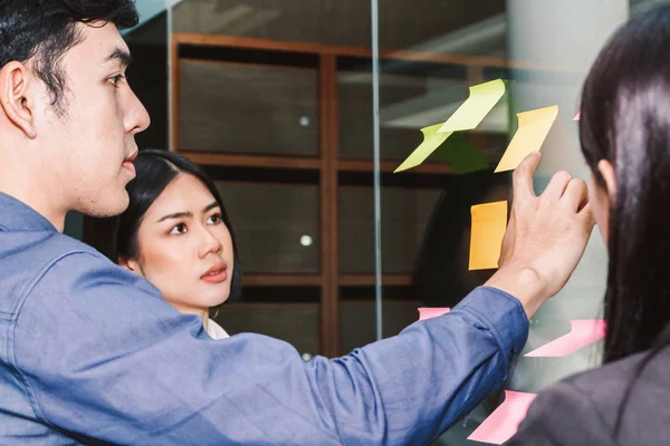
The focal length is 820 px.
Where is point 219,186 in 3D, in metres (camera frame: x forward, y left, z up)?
(2.32, 0.33, 0.10)

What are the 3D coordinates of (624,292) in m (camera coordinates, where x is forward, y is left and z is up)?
(0.58, -0.21, -0.05)

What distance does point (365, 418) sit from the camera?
75 cm

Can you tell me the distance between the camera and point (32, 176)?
94 centimetres

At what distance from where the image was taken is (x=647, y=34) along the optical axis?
1.89 feet

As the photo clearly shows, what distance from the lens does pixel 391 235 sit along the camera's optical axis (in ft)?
5.29

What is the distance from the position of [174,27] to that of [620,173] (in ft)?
6.44

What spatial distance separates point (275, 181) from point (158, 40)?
51cm

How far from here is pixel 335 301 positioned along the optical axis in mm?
2355

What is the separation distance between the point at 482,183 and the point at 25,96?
0.57 metres

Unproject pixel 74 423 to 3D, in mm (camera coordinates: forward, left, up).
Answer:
(797, 255, -196)

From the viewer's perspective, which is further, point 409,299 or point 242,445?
point 409,299

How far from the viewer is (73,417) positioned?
0.80 m

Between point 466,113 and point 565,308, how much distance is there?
0.29m

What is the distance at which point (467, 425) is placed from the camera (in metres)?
1.12

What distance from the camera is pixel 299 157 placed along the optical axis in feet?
7.82

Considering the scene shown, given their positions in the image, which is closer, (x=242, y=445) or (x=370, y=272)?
(x=242, y=445)

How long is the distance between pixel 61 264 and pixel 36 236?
0.07m

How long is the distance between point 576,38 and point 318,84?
154cm

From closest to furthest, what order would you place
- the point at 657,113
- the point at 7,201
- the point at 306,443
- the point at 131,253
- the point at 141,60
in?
1. the point at 657,113
2. the point at 306,443
3. the point at 7,201
4. the point at 131,253
5. the point at 141,60

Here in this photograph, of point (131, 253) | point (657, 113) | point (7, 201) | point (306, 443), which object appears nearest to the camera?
point (657, 113)

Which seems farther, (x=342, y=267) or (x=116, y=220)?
(x=342, y=267)

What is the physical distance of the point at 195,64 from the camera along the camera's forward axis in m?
2.36
